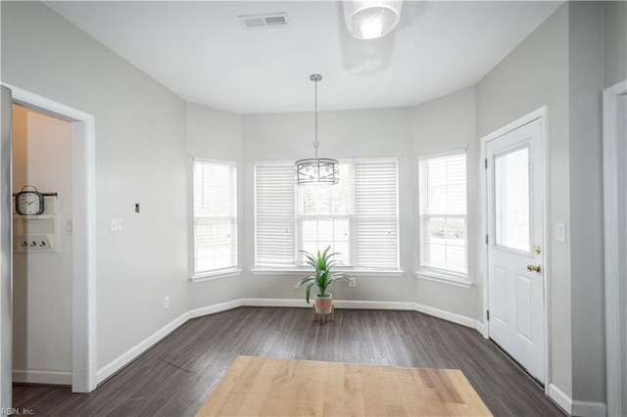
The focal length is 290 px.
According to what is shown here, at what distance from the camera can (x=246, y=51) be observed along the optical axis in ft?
8.31

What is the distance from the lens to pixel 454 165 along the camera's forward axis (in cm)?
352

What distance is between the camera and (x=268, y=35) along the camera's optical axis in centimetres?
231

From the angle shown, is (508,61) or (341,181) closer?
(508,61)

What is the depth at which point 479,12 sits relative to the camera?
206 centimetres

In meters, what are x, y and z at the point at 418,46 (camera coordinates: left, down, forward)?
(-0.90, -1.38, 2.46)

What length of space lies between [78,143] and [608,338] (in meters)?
4.04

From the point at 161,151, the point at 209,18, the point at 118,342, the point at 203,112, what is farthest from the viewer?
the point at 203,112

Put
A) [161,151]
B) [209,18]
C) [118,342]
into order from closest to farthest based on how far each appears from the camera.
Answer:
[209,18] < [118,342] < [161,151]

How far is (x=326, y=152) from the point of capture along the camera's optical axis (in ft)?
13.3

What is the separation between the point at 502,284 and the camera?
2830mm

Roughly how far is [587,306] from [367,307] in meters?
2.39

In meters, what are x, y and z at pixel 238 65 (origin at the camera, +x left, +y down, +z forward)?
(0.72, -1.38, 2.77)

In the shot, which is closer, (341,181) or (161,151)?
(161,151)

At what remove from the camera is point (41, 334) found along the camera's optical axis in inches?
92.6

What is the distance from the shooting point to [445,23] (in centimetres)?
216

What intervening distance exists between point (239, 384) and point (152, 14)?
2433 mm

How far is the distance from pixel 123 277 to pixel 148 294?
41 cm

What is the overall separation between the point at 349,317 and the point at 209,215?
7.45 ft

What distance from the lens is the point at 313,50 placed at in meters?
2.52

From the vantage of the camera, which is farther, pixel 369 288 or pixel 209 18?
pixel 369 288

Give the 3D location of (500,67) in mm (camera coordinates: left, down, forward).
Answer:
(-1796, -1362, 2779)

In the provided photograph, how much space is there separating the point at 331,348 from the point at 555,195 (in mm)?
2305
